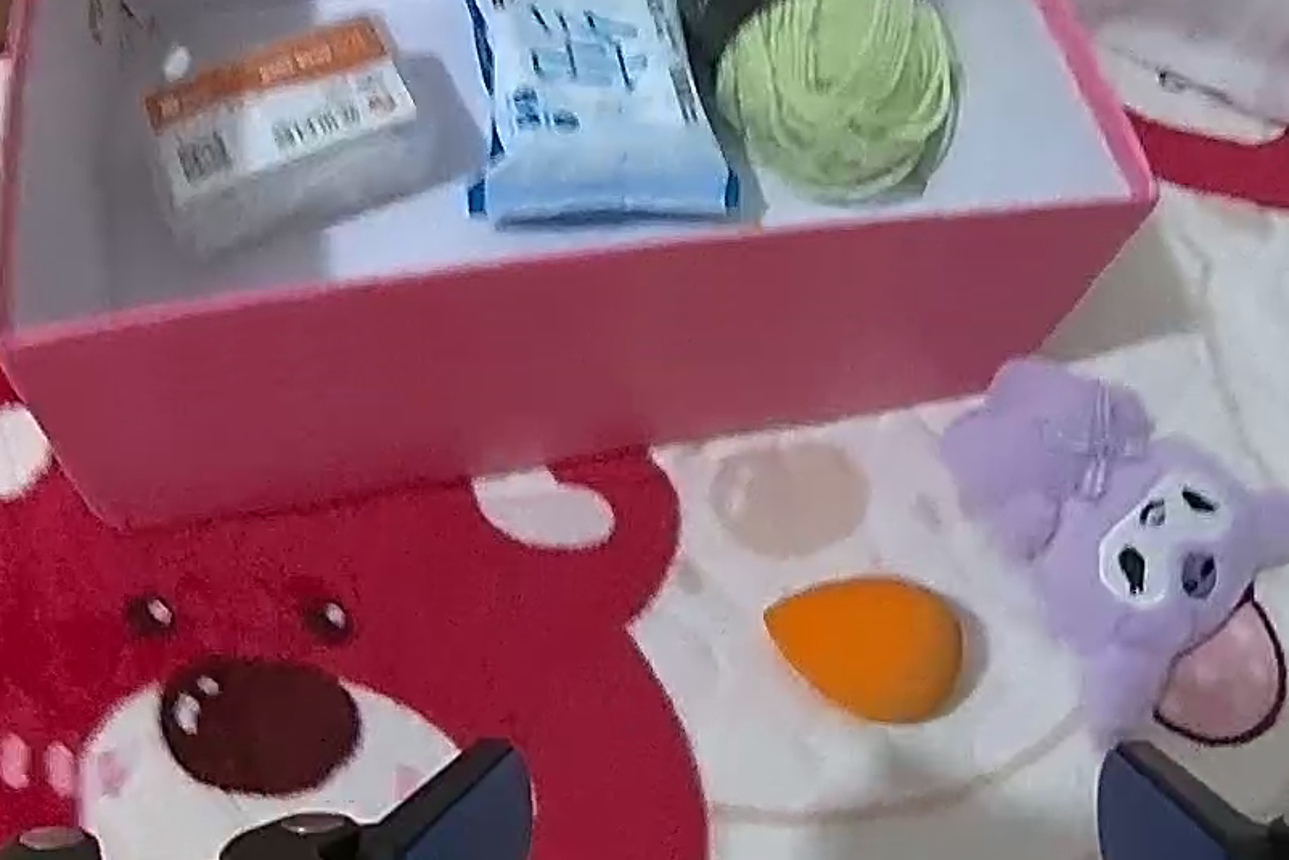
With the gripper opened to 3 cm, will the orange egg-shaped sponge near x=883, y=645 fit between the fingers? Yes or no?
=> no
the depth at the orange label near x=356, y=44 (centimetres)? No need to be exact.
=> Maybe 35 cm.
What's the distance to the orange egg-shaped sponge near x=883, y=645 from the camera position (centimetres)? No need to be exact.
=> It's 31 cm away.
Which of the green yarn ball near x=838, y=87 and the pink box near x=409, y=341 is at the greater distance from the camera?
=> Looks like the green yarn ball.
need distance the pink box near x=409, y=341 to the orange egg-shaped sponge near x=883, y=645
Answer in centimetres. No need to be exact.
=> Around 14 cm.
